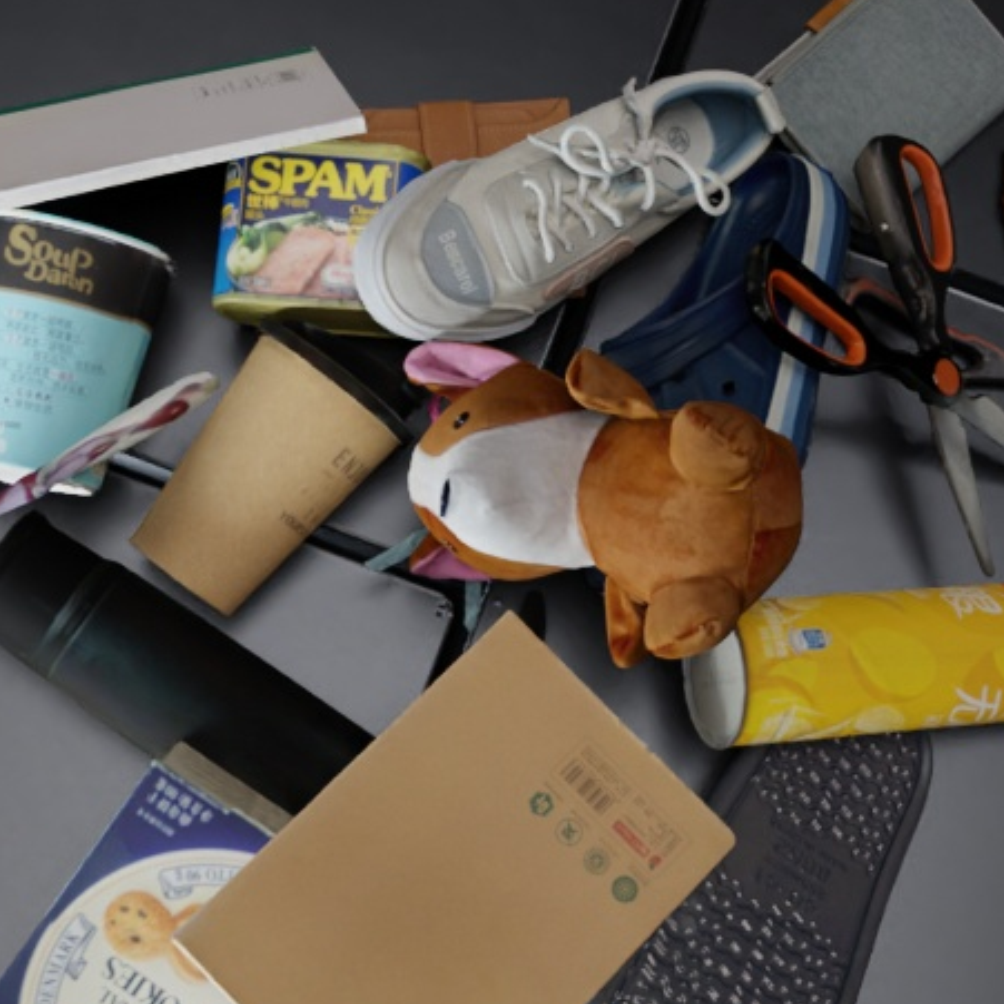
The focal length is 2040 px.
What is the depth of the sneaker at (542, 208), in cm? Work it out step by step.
Opposite edges: (356, 292), (785, 118)
Actual span parallel to the image plane: about 22.3 cm
Apparent span = sqrt((785 - 356)^2 + (292 - 118)^2) = 463 px
Depth = focal length * actual span / apparent span = 2040 * 22.3 / 463 = 98.3 cm
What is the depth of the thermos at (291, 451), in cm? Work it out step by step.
Opposite edges: (364, 347), (203, 604)
Actual span parallel to the image plane: about 14.6 cm
Apparent span = sqrt((364 - 203)^2 + (604 - 347)^2) = 303 px
Depth = focal length * actual span / apparent span = 2040 * 14.6 / 303 = 98.3 cm
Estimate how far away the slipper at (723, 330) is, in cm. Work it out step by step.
Opposite edges: (841, 187), (658, 407)
Actual span parallel to the image plane: about 14.0 cm
Apparent span = sqrt((841 - 658)^2 + (407 - 187)^2) = 286 px
Depth = focal length * actual span / apparent span = 2040 * 14.0 / 286 = 99.9 cm
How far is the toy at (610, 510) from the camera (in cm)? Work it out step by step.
Opposite edges: (410, 375), (803, 526)
Actual span parallel to the image plane: about 18.8 cm
Apparent span = sqrt((803 - 410)^2 + (526 - 375)^2) = 421 px
Depth = focal length * actual span / apparent span = 2040 * 18.8 / 421 = 91.1 cm
